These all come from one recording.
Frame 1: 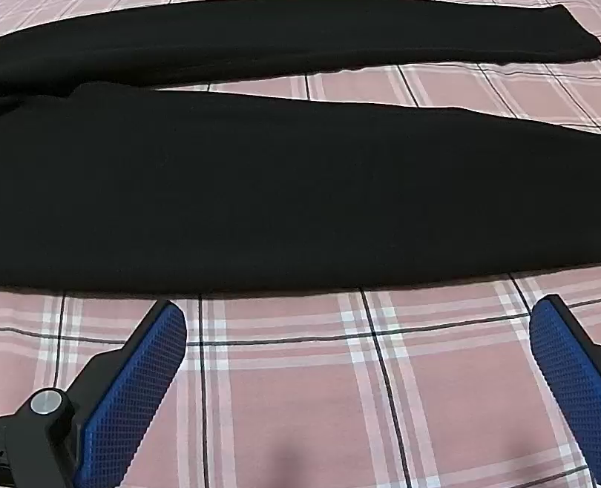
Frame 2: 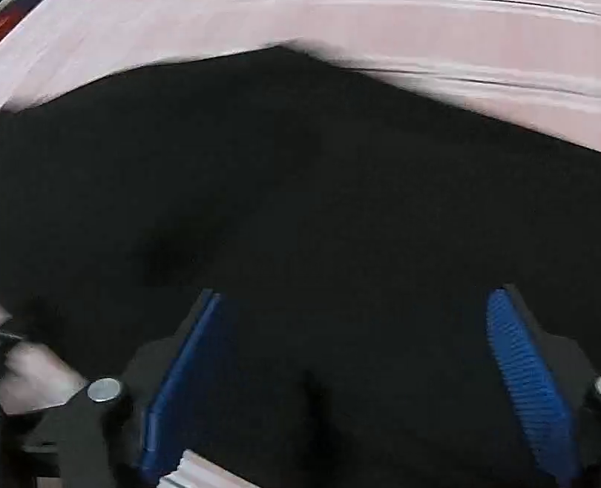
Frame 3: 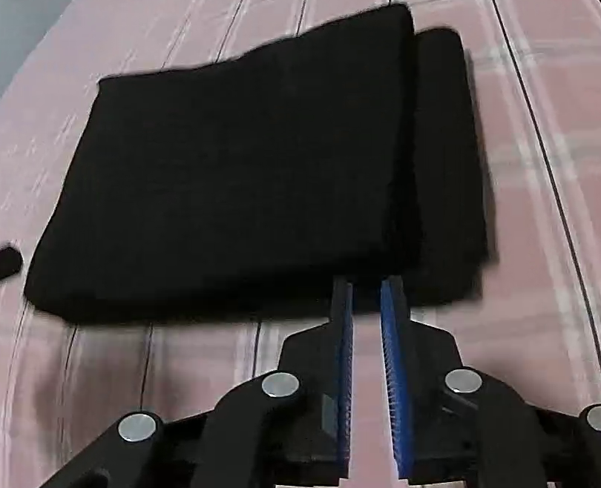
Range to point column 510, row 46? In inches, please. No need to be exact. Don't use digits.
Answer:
twelve inches
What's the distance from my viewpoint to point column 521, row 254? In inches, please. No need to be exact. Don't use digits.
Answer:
nine inches
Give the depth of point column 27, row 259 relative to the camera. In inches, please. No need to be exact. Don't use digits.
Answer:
nineteen inches
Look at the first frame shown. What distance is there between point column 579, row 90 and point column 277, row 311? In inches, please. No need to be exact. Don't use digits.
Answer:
thirteen inches
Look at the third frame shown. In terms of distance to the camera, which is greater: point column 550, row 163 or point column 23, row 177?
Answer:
point column 23, row 177
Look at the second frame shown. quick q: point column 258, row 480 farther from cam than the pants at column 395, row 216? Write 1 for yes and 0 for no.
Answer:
0
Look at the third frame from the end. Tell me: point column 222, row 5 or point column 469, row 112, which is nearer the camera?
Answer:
point column 469, row 112
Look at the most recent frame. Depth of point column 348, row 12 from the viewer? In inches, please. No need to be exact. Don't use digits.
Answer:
sixteen inches
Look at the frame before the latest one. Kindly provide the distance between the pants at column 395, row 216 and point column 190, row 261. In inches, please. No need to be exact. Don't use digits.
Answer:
four inches
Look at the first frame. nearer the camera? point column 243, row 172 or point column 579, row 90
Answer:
point column 243, row 172
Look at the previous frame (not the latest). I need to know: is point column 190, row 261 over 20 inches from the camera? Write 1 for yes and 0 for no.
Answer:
0
